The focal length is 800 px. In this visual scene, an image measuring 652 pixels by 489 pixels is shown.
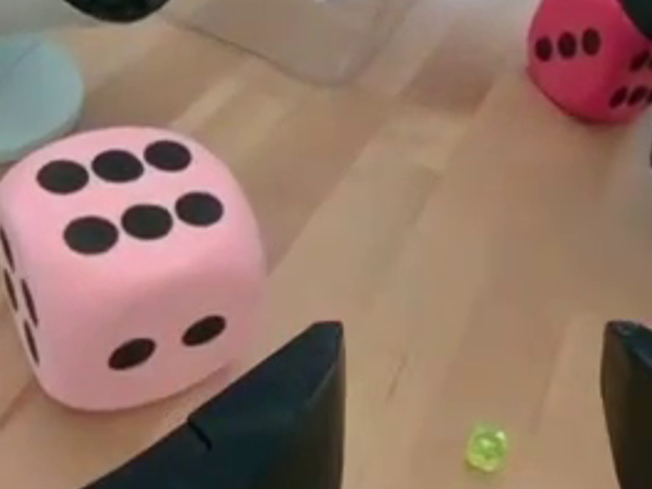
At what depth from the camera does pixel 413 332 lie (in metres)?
0.427

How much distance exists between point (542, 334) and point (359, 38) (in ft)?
0.949

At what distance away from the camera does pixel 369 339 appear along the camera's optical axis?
1.366 ft

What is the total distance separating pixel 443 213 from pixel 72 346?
0.866 ft

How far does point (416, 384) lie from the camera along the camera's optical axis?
0.402 m

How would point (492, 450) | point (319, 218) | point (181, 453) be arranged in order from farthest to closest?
1. point (319, 218)
2. point (492, 450)
3. point (181, 453)

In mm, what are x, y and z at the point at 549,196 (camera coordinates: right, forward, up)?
(154, 539, 33)

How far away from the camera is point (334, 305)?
428 millimetres

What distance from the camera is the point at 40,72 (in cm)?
48.7

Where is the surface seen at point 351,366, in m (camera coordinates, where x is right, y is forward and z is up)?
(0.014, 0.402, -0.061)

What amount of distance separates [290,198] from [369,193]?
0.052m

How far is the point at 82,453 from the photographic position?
0.338 meters

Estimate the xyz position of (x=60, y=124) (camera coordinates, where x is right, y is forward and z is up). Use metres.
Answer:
(-0.149, 0.465, 0.068)

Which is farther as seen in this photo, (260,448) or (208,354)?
(208,354)

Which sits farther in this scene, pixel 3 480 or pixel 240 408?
pixel 3 480

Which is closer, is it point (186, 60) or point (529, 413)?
point (529, 413)

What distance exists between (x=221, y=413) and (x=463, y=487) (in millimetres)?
312

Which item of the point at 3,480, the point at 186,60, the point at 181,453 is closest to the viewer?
the point at 181,453

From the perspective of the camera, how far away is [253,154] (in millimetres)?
498

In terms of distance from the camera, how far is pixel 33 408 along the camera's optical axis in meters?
0.348

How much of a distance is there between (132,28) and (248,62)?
0.272 ft

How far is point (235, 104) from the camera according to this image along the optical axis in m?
0.531

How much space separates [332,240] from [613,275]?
0.184 meters
